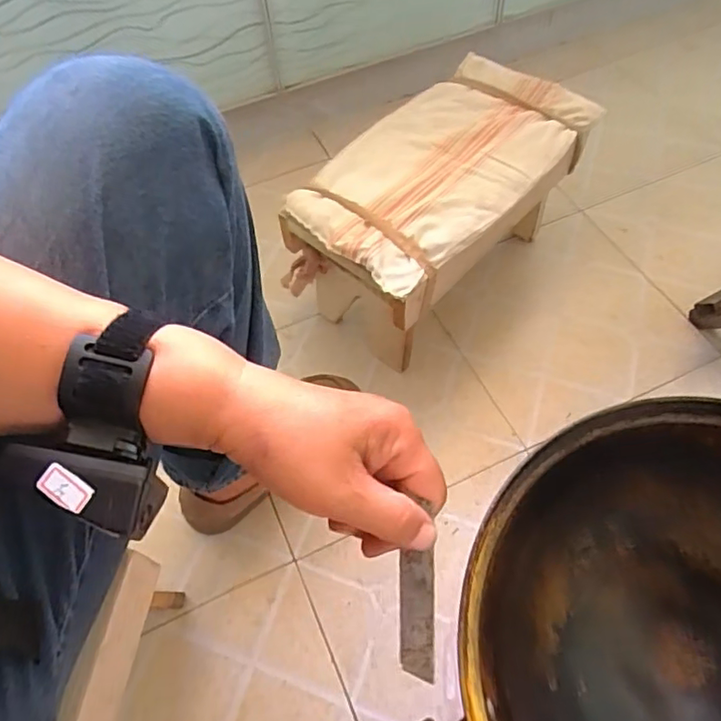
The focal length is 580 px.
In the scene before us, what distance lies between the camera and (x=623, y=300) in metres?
0.81

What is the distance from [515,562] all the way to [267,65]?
800 mm

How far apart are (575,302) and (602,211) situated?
184 mm

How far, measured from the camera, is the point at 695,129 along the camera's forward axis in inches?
39.97

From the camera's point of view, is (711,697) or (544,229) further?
(544,229)

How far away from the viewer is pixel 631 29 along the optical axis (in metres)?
1.15

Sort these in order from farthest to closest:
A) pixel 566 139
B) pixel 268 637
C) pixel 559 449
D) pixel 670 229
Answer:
1. pixel 670 229
2. pixel 566 139
3. pixel 268 637
4. pixel 559 449

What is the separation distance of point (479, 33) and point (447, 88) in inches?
13.78

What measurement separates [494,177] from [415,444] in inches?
18.29

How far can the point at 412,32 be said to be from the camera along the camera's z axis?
95.7 cm

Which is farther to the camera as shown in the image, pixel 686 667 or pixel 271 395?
pixel 686 667

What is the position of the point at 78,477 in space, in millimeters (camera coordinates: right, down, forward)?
(-127, 53, 260)

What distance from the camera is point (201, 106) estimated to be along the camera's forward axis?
0.35 meters

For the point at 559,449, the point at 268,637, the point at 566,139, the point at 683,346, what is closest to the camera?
the point at 559,449

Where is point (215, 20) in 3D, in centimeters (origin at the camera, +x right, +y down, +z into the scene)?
(-20.5, -47.9, 80.0)

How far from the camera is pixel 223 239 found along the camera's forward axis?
1.216 feet

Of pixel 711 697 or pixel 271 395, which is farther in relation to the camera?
pixel 711 697

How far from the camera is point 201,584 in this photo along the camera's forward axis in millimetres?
634

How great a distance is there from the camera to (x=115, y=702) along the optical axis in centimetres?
46.3

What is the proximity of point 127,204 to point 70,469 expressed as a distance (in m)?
0.15

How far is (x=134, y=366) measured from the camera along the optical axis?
0.26 m

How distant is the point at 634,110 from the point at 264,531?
98.1 centimetres

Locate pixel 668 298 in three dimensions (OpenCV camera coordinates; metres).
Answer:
(0.443, -0.089, 0.831)
